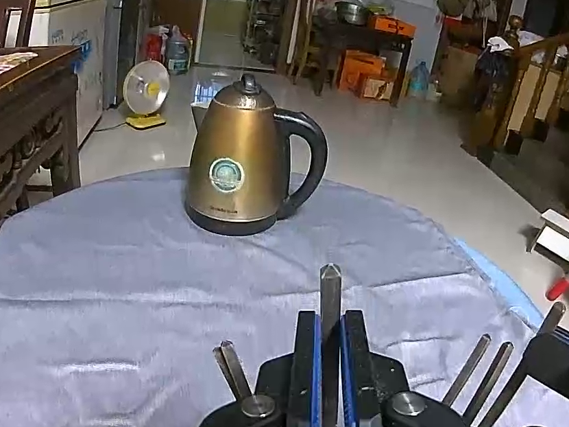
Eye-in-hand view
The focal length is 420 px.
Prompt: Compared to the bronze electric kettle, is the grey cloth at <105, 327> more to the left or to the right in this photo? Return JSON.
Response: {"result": "left"}

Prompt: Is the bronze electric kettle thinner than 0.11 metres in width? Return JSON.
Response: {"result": false}

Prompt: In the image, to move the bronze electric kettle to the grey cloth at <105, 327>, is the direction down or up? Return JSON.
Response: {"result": "down"}

